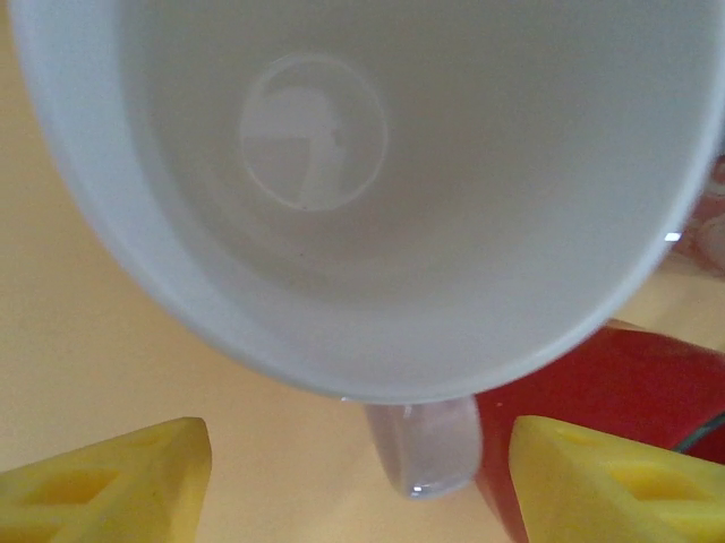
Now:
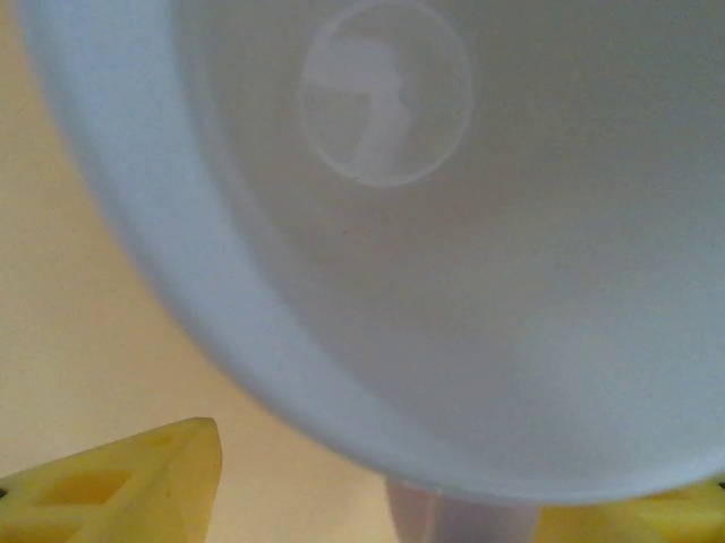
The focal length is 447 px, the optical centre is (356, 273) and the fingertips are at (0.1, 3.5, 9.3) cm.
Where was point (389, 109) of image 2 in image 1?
[324, 147]
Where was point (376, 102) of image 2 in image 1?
[313, 143]
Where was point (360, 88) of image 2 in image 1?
[297, 133]
